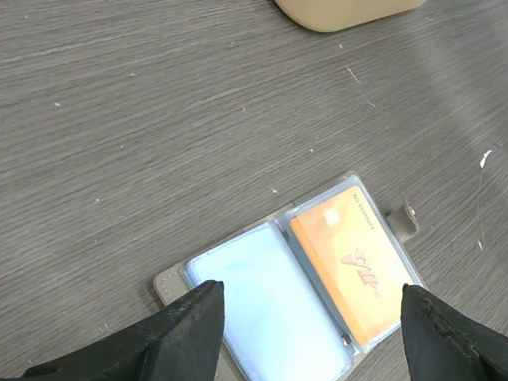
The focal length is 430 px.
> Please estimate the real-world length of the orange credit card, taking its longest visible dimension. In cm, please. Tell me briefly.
Around 8.6 centimetres long.
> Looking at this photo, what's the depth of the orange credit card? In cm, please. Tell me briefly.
Approximately 26.1 centimetres.
